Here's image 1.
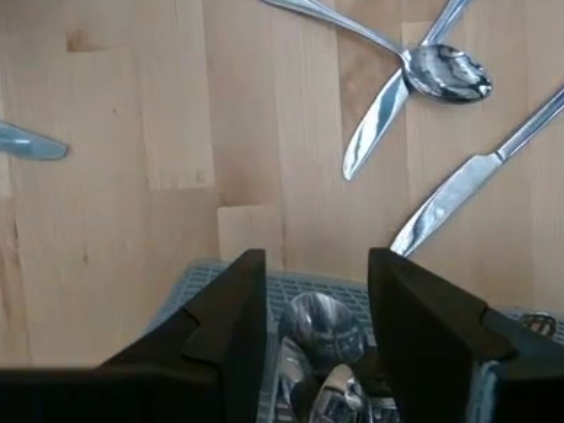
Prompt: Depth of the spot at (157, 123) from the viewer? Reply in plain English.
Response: Somewhere near 12.8 inches.

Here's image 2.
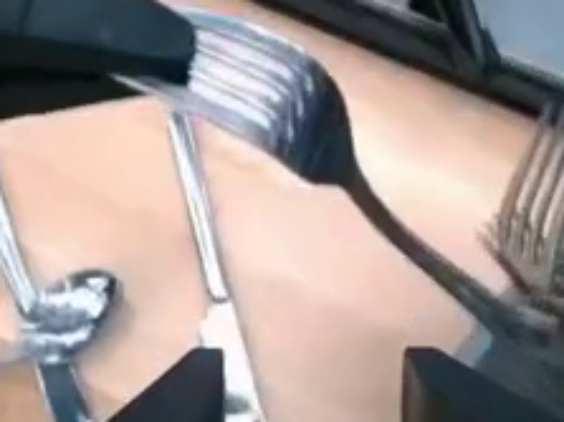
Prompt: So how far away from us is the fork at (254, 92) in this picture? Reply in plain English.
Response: It's about 7.0 inches away.

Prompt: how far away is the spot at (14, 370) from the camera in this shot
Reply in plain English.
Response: That's 16.0 inches.

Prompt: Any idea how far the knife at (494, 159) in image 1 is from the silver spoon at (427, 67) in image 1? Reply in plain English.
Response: Around 3.4 inches.

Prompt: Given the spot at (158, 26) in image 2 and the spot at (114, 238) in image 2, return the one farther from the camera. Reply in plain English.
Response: Looks like the spot at (114, 238) in image 2.

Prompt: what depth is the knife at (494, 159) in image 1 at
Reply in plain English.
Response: It's about 13.7 inches away.

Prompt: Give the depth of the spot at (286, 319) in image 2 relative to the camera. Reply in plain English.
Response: I'd say 16.7 inches.

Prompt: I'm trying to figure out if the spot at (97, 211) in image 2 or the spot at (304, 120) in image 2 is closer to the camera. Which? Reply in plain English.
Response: The spot at (304, 120) in image 2 is closer to the camera.

